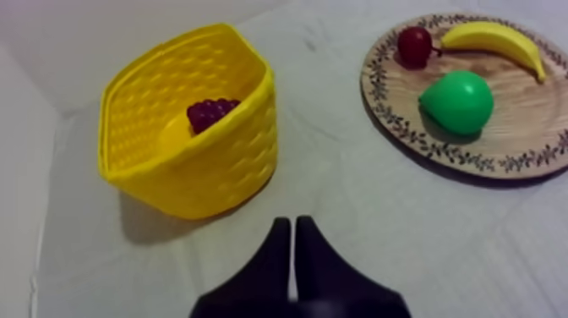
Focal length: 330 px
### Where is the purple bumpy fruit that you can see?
The purple bumpy fruit is inside the yellow basket.

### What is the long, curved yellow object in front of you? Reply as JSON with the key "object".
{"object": "banana"}

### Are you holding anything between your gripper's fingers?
No, nothing.

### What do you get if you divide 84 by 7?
Dividing 84 by 7 gives 12.

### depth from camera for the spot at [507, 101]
0.323 m

